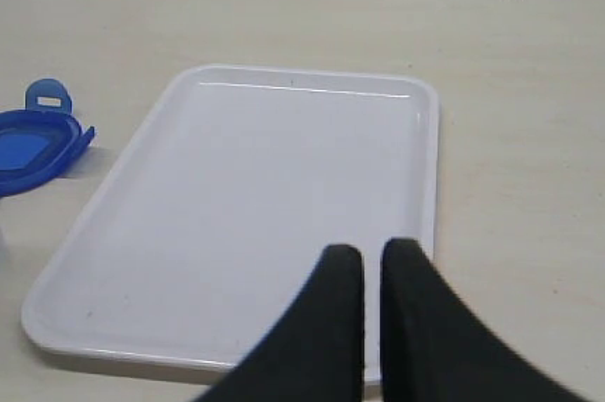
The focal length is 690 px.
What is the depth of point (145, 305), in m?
0.363
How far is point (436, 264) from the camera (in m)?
0.387
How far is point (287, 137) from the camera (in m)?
0.485
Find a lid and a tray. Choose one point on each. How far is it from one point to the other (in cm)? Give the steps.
Lid: at (24, 149), depth ≈ 47.0 cm
Tray: at (249, 203), depth ≈ 42.9 cm
Gap across the image ≈ 16.0 cm
Depth gap = 47.0 − 42.9 = 4.1 cm
Straight-line distance = √(gap across the image² + depth gap²) = √(16.0² + 4.1²) = 16.5 cm
